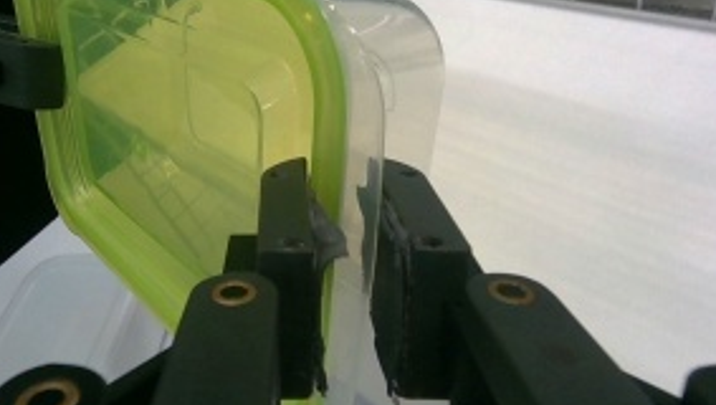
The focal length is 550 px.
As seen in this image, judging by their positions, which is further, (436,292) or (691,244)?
(691,244)

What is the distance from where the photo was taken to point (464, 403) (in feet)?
0.246

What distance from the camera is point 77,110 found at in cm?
19.0

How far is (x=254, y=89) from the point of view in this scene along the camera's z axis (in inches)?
6.02

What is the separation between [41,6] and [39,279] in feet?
1.259

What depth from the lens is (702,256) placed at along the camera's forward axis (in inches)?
14.29

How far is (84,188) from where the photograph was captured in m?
0.203

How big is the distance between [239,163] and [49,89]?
8.2 centimetres

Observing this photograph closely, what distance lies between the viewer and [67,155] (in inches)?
7.82

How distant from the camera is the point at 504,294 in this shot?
73 millimetres

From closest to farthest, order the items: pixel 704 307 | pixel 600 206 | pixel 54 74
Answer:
1. pixel 54 74
2. pixel 704 307
3. pixel 600 206

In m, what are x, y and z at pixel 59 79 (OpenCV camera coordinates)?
(-0.109, -0.045, 0.187)

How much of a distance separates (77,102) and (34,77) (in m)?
0.017

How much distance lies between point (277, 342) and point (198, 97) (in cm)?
12.3

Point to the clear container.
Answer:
(49, 327)

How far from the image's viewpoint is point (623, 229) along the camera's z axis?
0.385 metres

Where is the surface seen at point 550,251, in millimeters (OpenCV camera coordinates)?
(125, 32, 382)

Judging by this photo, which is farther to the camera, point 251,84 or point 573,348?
point 251,84
